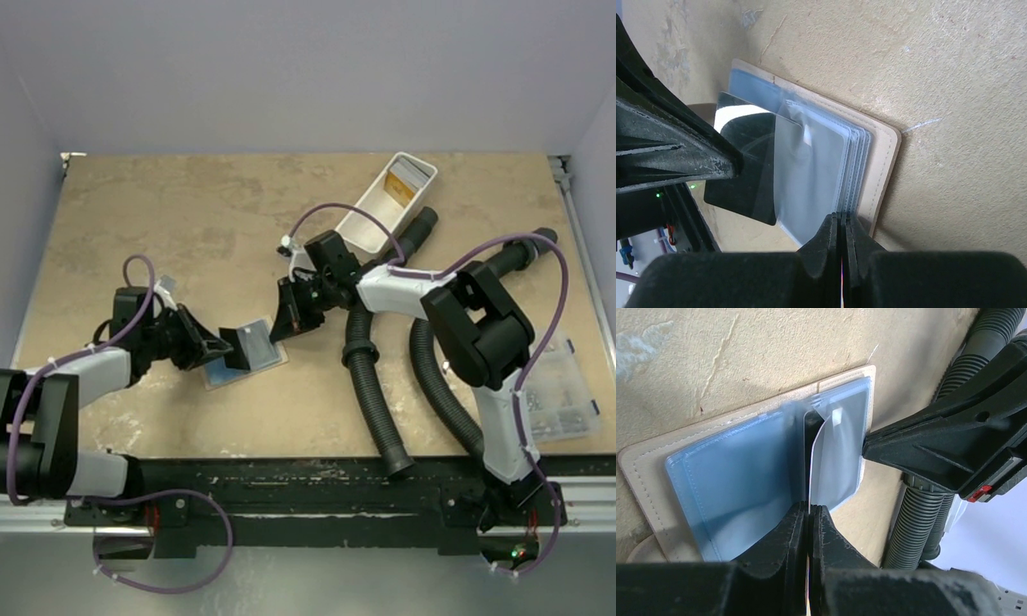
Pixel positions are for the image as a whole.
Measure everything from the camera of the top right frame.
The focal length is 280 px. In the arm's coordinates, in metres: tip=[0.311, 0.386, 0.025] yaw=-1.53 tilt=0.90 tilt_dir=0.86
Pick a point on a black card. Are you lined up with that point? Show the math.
Black card: pixel (742, 167)
Going straight down, the gripper lands at: (862, 216)
Gap right in the image ≈ -0.077 m
Gap up in the image ≈ 0.023 m
Image right, in the arm's axes = (cos(yaw), sin(yaw)) = (cos(-1.53), sin(-1.53)) = (0.041, -0.999)
Image up, in the arm's axes = (-sin(yaw), cos(yaw)) = (0.999, 0.041)
Move = gap right × image right + gap up × image up = -0.077 × (0.041, -0.999) + 0.023 × (0.999, 0.041) = (0.020, 0.078) m
New position = tip + move = (0.311, 0.386) + (0.020, 0.078) = (0.331, 0.464) m
Length of the move = √(0.020² + 0.078²) = 0.081 m
Lined up (within 0.02 m)? 0.081 ≥ 0.02, so no
